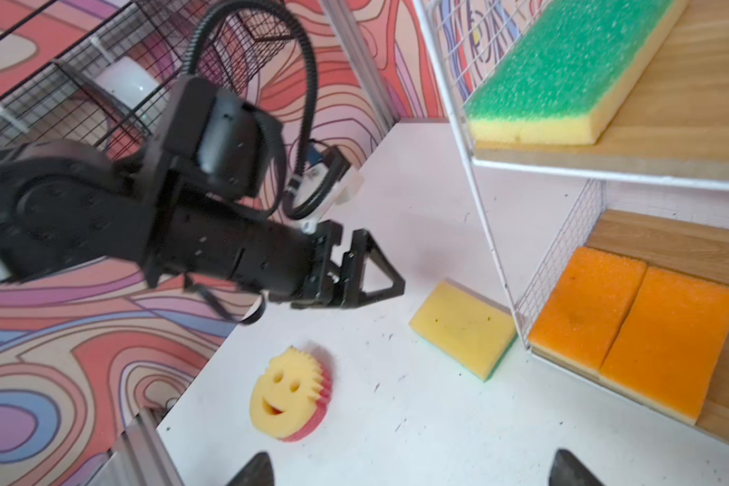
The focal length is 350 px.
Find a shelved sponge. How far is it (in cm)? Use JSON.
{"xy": [554, 92], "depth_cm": 16.3}
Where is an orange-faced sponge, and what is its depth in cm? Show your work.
Position in the image: (667, 349)
Endpoints: (645, 403), (692, 277)
Span in pixels = √((692 − 645)² + (403 − 277)²) = 134 px
Real span ≈ 11.8 cm
Depth = focal length × real span ÷ span in pixels = 350 × 11.8 ÷ 134 = 30.8 cm
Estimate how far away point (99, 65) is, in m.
0.450
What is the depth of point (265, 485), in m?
0.088
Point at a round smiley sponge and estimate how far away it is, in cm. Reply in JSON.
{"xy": [290, 395], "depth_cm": 43.4}
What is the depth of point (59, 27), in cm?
43.5
